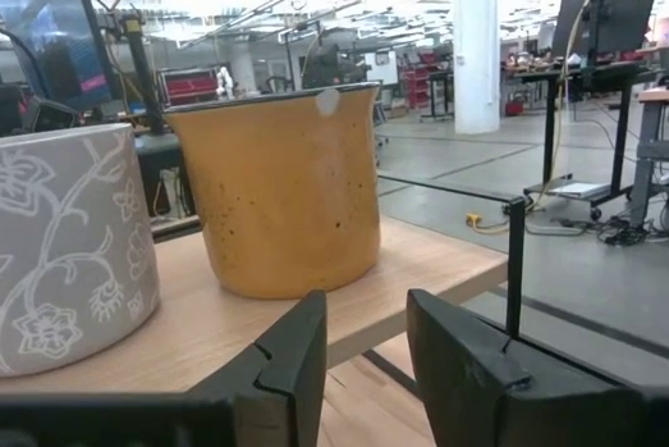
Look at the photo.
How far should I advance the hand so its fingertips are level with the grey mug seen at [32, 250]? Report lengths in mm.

44 mm

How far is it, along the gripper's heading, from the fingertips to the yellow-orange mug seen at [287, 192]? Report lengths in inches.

3.4 in

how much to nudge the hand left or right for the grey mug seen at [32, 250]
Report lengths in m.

0.119 m to the left

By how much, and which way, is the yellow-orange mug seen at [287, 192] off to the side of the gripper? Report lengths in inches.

1.1 in to the left

